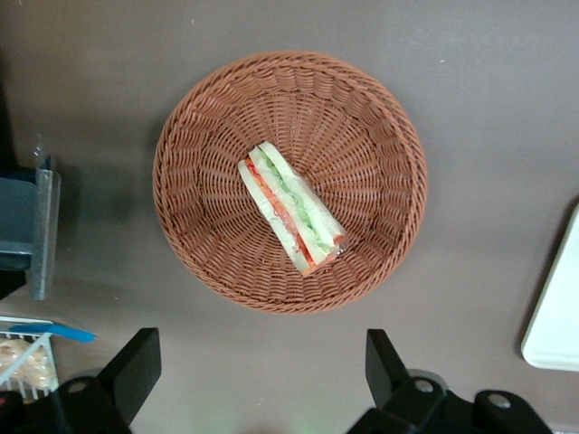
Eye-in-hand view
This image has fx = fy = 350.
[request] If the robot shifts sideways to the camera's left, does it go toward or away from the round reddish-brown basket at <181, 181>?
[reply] toward
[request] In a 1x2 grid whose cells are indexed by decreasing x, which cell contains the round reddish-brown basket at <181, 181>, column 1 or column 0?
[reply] column 1
